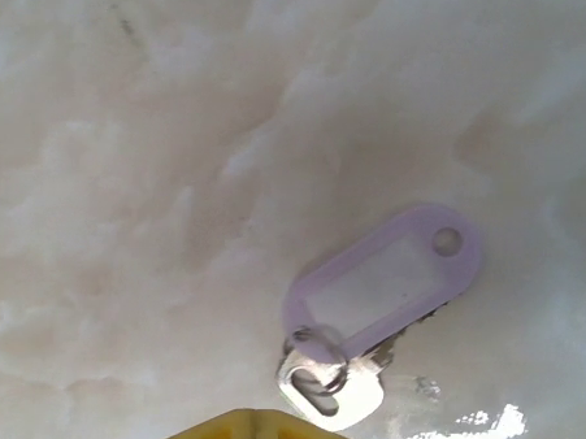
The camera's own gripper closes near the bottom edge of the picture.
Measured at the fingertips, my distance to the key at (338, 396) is 41 millimetres.
